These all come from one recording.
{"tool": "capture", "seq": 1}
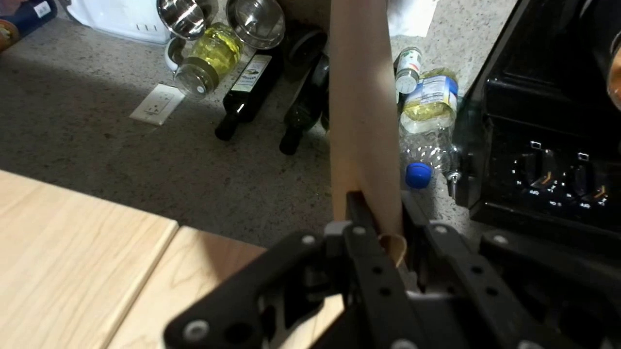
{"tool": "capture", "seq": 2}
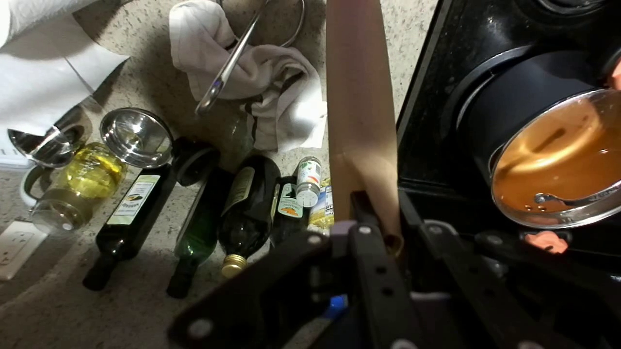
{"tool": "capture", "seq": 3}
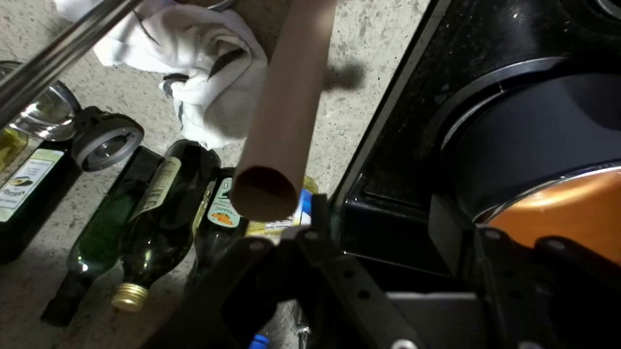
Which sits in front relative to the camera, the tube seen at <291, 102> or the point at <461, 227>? the point at <461, 227>
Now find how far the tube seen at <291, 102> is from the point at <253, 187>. approximately 5.7 centimeters
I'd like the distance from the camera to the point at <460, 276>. approximately 13.9 centimeters
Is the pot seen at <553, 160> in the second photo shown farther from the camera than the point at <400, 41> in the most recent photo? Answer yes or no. yes
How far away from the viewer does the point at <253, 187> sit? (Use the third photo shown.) approximately 21.5 centimeters
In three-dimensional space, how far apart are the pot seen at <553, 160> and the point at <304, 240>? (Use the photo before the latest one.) approximately 63.3 centimeters
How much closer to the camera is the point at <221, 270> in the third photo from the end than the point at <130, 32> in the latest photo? 14.0 centimeters
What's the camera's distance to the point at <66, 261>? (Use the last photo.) approximately 49.9 centimeters
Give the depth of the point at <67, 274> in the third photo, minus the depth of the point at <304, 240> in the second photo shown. 32.5 centimeters
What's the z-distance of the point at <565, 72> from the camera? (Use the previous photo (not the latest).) approximately 44.3 centimeters
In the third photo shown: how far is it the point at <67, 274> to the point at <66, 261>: approximately 6.7 centimeters
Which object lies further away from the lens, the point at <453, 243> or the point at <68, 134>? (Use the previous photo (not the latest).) the point at <68, 134>
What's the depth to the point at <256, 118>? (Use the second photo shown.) approximately 61.1 centimeters
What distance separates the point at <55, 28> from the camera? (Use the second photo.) approximately 51.7 centimeters
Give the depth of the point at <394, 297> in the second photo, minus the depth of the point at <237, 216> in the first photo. -50.1 centimeters
